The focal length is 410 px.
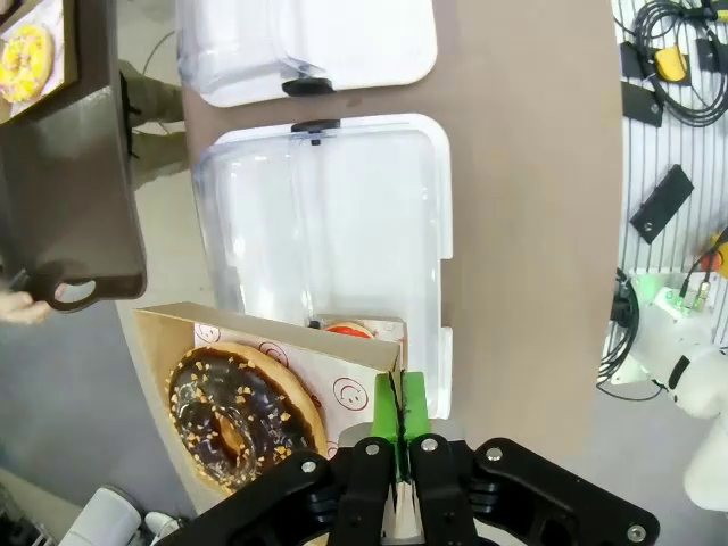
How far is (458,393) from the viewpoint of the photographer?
0.61 metres

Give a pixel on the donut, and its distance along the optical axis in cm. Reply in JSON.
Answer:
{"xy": [233, 425], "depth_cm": 16.0}

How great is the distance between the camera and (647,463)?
152.5 cm

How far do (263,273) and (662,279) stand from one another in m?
0.71

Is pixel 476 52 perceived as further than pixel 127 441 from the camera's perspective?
No

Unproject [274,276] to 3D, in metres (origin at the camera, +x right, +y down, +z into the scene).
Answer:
(-0.123, -0.002, 0.569)

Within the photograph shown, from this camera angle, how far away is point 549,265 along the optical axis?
525 mm

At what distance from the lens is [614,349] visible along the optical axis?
0.67 m

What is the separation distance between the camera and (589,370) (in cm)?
57.2

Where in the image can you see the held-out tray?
(68, 170)

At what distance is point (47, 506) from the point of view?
2.74 meters

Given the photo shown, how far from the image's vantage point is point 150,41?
3.961ft

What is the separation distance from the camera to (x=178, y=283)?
155.1cm

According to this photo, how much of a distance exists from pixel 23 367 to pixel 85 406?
0.61 m

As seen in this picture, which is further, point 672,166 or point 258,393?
point 672,166

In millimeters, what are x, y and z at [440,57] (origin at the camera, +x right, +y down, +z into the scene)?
(95, -270, 449)

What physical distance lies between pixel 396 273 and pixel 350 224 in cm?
8.8

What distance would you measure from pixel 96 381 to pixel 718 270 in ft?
8.66

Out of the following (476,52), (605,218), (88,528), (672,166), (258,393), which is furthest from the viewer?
(88,528)
